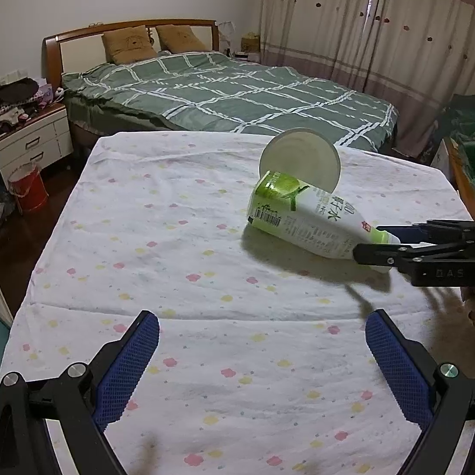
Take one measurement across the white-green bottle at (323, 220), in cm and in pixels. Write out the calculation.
True span ≈ 5.8 cm
Endpoints: (311, 251), (335, 195)
Span in the image = √((335 - 311)² + (251 - 195)²) = 61 px
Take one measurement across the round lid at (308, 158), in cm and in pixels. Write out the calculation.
True span ≈ 8.6 cm
Endpoints: (264, 148), (340, 165)
Span in the image = √((340 - 264)² + (165 - 148)²) = 78 px
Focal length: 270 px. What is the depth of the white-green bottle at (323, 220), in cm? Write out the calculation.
Depth = focal length · true span / span in the image = 270 · 5.8 / 61 = 25.7 cm
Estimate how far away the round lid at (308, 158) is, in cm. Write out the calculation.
Depth = focal length · true span / span in the image = 270 · 8.6 / 78 = 29.8 cm
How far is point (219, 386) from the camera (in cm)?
16.0
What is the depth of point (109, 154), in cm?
32.7
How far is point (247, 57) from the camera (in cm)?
277.6
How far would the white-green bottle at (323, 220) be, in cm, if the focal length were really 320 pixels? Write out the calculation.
Depth = focal length · true span / span in the image = 320 · 5.8 / 61 = 30.4 cm
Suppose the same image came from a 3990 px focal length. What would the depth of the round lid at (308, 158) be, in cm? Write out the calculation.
Depth = focal length · true span / span in the image = 3990 · 8.6 / 78 = 439.9 cm
